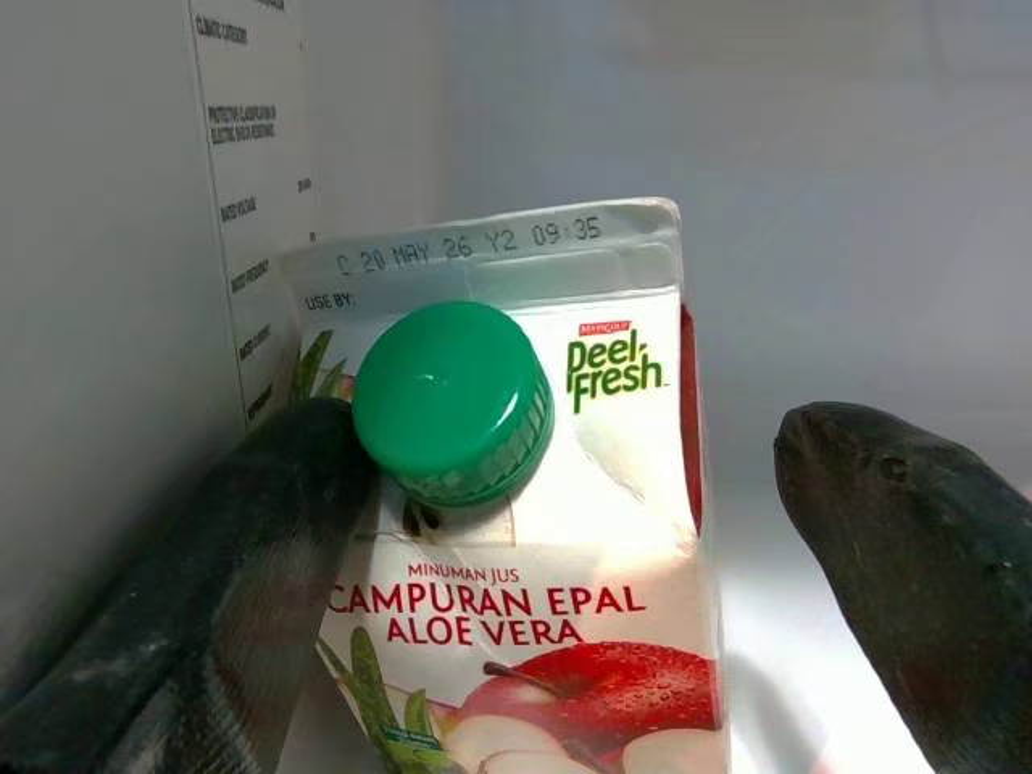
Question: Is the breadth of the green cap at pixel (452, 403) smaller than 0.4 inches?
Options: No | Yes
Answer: No

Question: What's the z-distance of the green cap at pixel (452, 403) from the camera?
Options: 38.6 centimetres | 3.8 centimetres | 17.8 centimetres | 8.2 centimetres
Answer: 8.2 centimetres

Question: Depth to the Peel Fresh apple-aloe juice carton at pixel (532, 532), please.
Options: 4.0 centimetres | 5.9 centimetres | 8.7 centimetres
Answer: 8.7 centimetres

